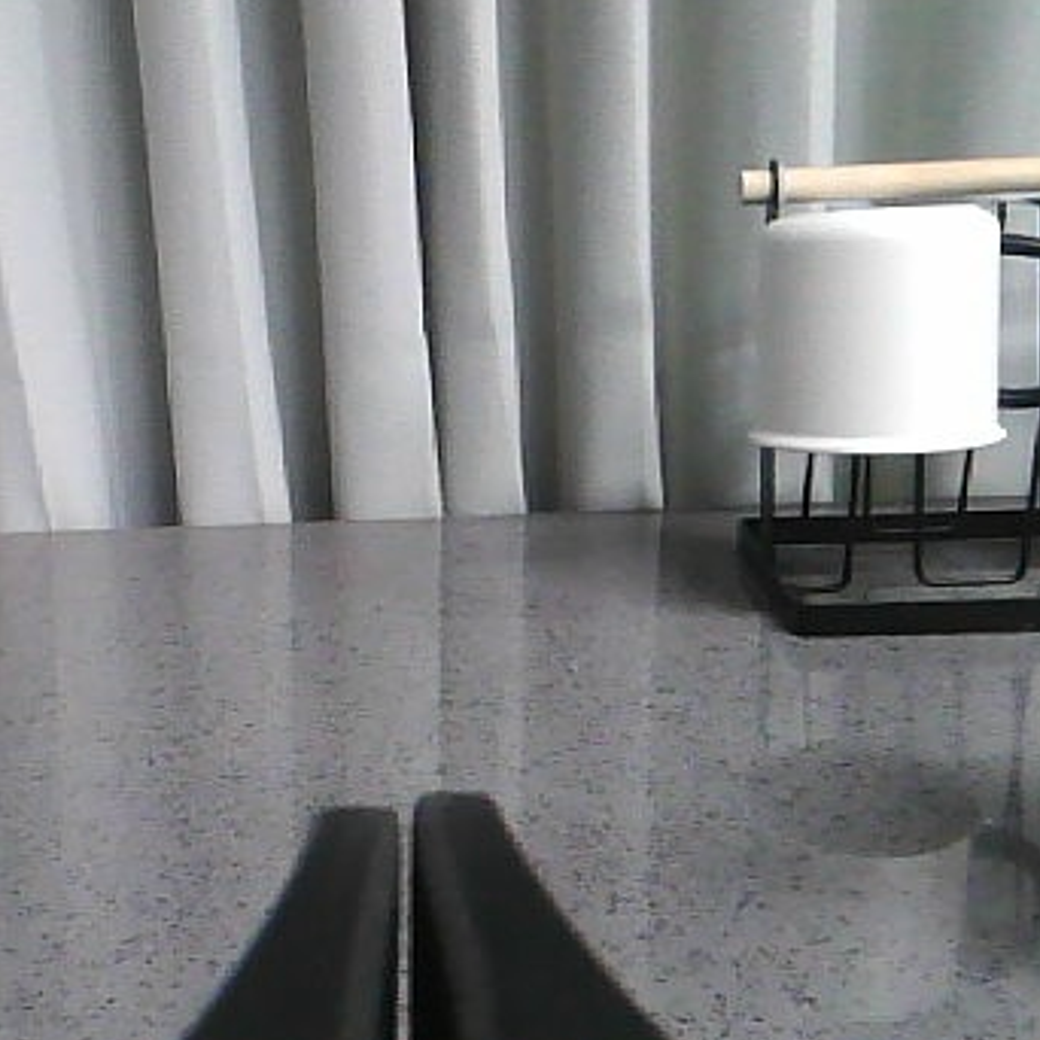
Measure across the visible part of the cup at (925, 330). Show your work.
Real size ~ 8.9 cm
Endpoints: (925, 205), (925, 451)
Size in the image = 451 - 205 = 246 px
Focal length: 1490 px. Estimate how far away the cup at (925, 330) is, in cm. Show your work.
Distance = focal length * real size / size in the image = 1490 * 8.9 / 246 = 53.9 cm
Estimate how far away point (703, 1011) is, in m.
0.35
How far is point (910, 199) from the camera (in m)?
0.61
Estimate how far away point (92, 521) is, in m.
0.81
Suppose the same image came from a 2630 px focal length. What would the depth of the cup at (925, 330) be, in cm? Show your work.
Distance = focal length * real size / size in the image = 2630 * 8.9 / 246 = 95.2 cm
